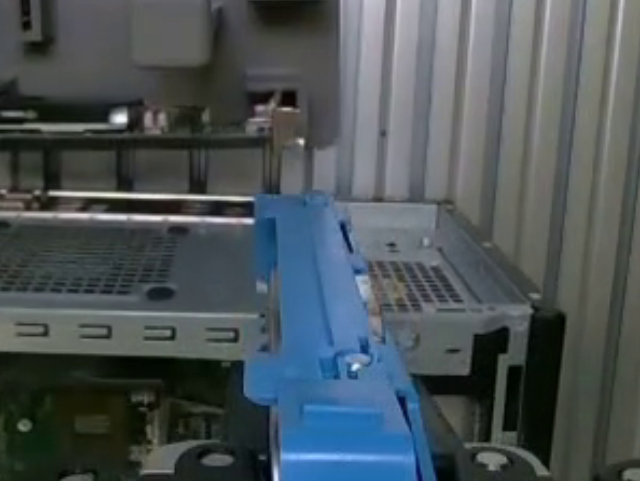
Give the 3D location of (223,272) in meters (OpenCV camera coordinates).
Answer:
(-0.039, 0.012, 0.341)

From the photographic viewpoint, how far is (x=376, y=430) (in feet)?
0.40

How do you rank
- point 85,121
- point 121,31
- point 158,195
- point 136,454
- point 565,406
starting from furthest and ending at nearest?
point 565,406
point 136,454
point 158,195
point 121,31
point 85,121

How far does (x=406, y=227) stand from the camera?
453mm

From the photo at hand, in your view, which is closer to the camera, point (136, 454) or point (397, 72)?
point (397, 72)

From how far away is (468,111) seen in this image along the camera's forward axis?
1.499 feet

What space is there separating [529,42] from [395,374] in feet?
1.12

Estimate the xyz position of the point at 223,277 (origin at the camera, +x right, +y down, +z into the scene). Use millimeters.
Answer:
(-38, 14, 335)

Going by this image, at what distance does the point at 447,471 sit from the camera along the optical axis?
12.5cm

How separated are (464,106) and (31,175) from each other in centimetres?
23.5

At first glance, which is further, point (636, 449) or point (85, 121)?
point (636, 449)

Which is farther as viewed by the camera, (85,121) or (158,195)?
(158,195)

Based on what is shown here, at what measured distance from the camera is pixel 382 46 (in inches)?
17.46

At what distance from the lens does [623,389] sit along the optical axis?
517mm

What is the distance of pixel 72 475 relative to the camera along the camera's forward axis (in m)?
0.11

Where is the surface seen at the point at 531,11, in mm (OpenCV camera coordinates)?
(110, -120, 445)

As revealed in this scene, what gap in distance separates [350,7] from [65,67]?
5.90 inches

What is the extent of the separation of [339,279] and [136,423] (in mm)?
322

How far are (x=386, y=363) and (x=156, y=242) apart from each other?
239 mm

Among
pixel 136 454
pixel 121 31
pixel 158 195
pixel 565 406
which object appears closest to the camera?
pixel 121 31

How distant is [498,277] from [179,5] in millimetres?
167

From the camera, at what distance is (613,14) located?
45.3 cm

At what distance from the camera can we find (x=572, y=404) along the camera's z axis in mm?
517
